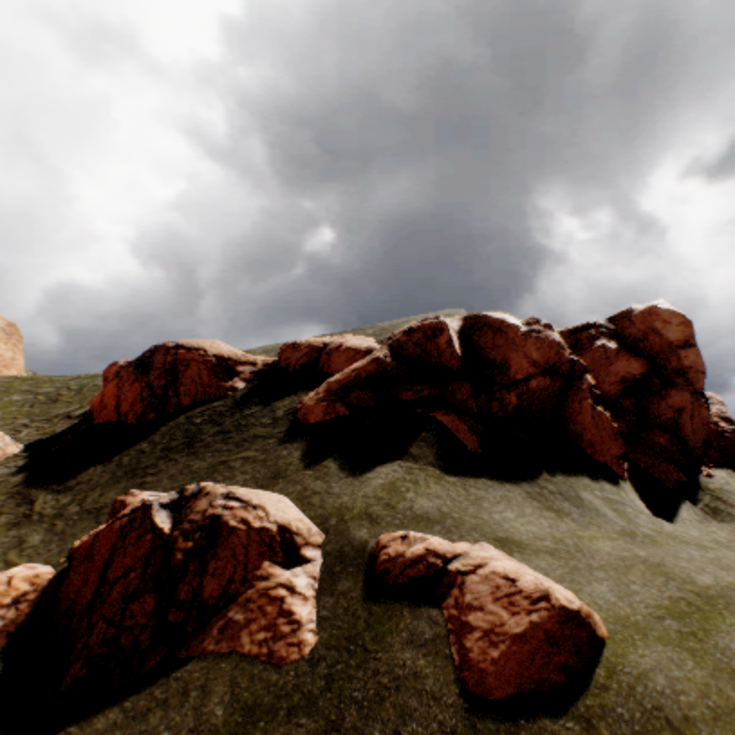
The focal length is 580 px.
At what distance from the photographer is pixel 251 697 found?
977 cm

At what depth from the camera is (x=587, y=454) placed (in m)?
19.3

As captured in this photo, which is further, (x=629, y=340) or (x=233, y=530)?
(x=629, y=340)

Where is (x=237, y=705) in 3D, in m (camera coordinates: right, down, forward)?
(-2.20, 5.85, 9.71)

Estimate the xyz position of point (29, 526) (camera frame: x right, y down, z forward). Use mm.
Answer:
(-10097, 4951, 18266)

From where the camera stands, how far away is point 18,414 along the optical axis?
102ft

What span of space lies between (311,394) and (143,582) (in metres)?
9.72

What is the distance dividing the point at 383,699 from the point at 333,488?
264 inches

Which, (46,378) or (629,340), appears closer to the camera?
(629,340)

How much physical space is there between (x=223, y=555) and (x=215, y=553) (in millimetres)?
163

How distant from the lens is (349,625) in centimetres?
1075

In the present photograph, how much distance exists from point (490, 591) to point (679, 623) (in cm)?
399

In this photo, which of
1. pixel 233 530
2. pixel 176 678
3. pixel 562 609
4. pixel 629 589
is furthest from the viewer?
pixel 233 530

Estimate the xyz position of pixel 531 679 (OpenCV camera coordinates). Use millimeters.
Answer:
(2672, 5093, 8699)

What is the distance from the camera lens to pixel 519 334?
785 inches

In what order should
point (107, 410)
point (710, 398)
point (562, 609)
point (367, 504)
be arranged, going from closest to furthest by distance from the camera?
point (562, 609)
point (367, 504)
point (107, 410)
point (710, 398)

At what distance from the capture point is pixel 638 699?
8316 millimetres

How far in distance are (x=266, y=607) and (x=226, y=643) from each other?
960mm

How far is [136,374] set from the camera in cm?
2563

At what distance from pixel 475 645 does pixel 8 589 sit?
1176 centimetres

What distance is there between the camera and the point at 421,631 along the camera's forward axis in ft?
33.4

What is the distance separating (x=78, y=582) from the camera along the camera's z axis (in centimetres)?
1354

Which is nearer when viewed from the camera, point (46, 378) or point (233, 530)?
point (233, 530)
